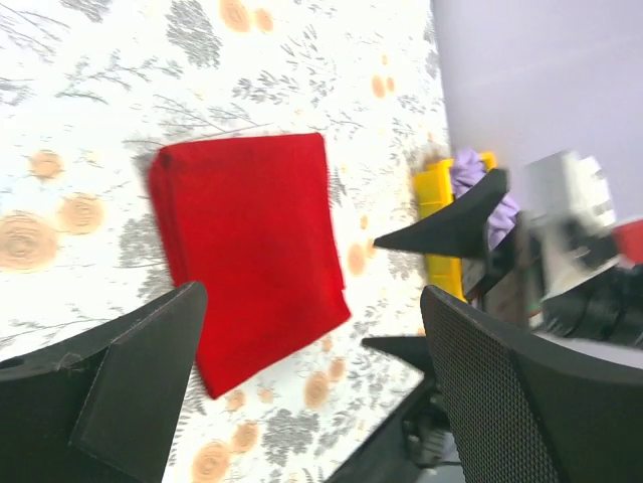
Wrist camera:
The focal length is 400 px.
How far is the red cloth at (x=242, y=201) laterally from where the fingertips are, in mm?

Left: 68 mm.

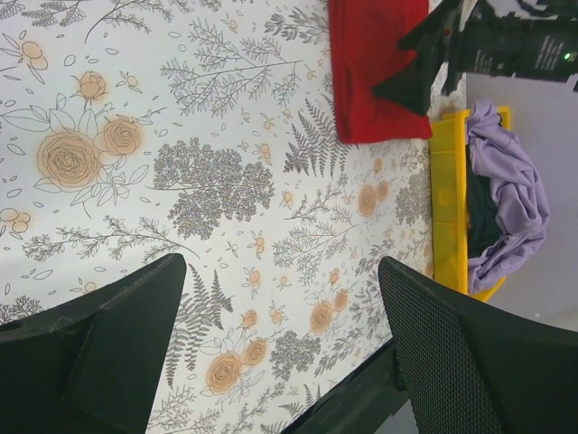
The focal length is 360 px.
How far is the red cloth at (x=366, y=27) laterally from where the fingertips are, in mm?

Right: 107 mm.

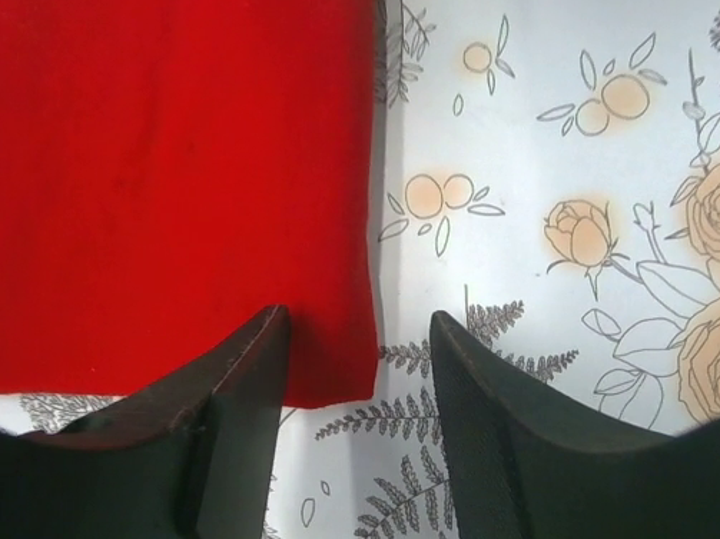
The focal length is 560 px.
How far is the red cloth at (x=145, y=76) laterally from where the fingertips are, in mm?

Left: 65 mm.

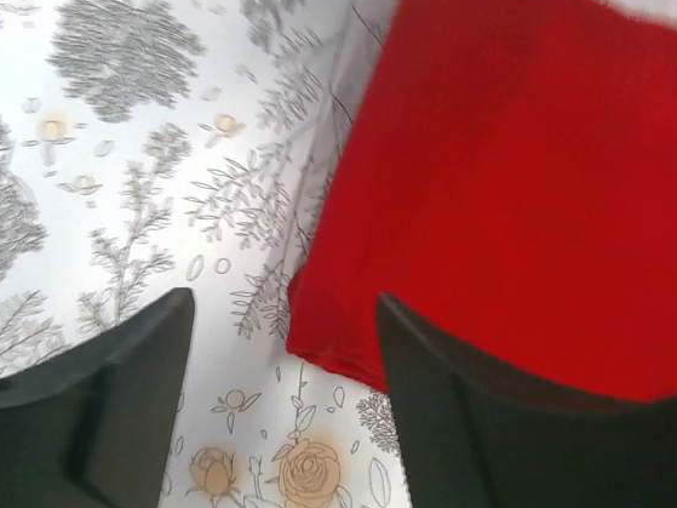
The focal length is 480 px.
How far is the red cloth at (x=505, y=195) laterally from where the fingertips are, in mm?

Right: 97 mm.

